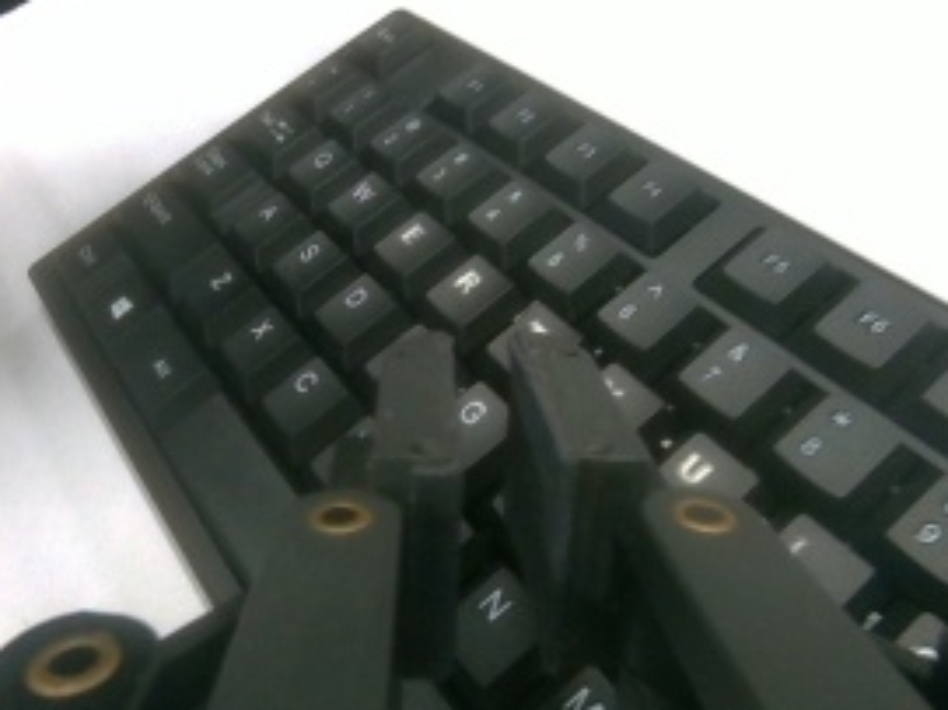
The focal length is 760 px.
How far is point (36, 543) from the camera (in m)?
0.165
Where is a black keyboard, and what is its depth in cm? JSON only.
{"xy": [421, 194], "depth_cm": 17.2}
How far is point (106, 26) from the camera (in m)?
0.291
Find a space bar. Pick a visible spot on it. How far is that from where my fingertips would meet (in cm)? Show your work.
Where the fingertips would meet: pixel (471, 387), depth ≈ 11.2 cm
Space bar: pixel (239, 491), depth ≈ 14.0 cm
Forward = object depth - fingertip depth = 14.0 - 11.2 = 2.8 cm
Right of the fingertips ≈ -4.0 cm
Down from the fingertips ≈ 2.1 cm
Distance = sqrt(forward^2 + right^2 + down^2) = sqrt(2.8^2 + (-4.0)^2 + 2.1^2) = 5.3 cm
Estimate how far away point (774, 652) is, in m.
0.053
